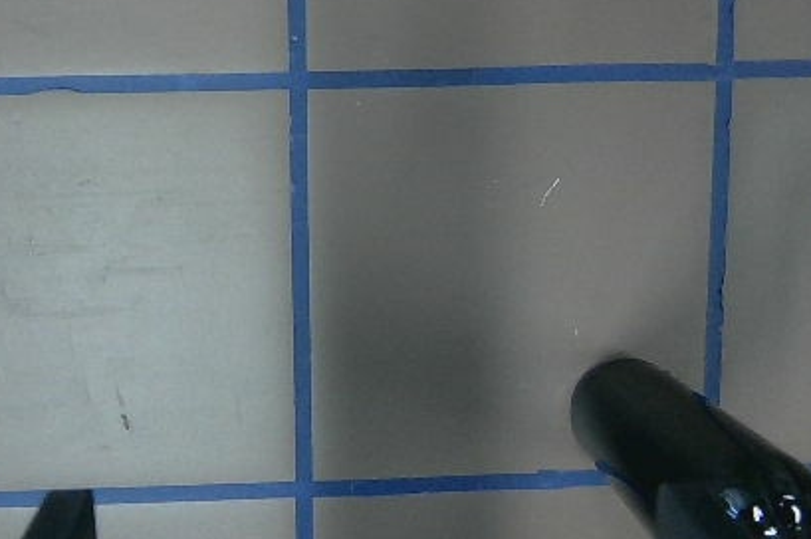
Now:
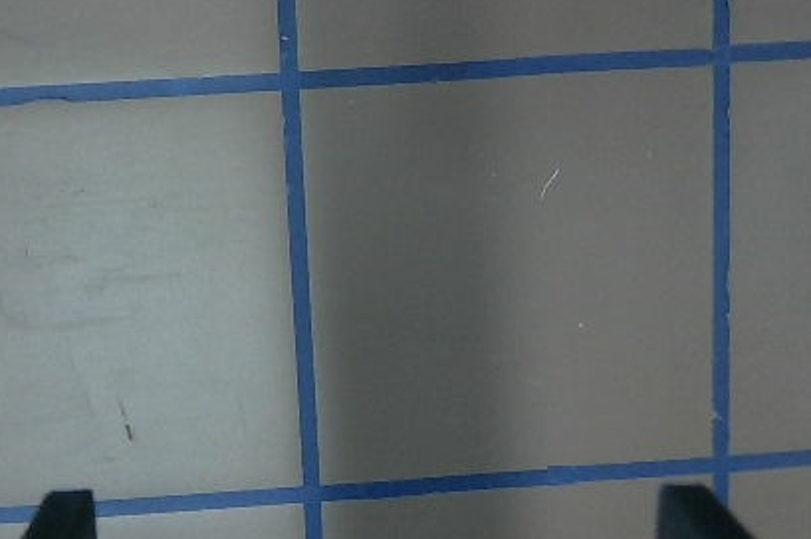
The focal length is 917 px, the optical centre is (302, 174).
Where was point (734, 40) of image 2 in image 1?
[737, 57]
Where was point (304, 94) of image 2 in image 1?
[311, 94]
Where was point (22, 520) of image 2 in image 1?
[18, 506]
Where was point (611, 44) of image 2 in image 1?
[616, 56]
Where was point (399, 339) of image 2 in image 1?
[396, 340]
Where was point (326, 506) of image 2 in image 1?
[318, 502]
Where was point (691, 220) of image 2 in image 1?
[688, 233]
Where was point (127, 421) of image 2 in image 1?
[125, 410]
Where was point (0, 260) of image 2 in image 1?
[5, 247]
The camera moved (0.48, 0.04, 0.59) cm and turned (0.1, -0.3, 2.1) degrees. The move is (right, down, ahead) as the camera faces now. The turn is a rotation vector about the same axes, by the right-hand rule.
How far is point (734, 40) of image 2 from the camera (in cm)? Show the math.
In image 1: (737, 57)
Lens distortion: small
Corrected for the turn = (737, 57) rotated by (-0.1, 0.3, -2.1) degrees = (738, 42)
Parallax in x = 738 - 734 = 4 px, too small to triangulate
Depth by eye ≈ 51.0 cm
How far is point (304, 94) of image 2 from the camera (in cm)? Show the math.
In image 1: (311, 94)
Lens distortion: small
Corrected for the turn = (311, 94) rotated by (-0.1, 0.3, -2.1) degrees = (313, 95)
Parallax in x = 313 - 304 = 9 px, too small to triangulate
Depth by eye ≈ 50.7 cm
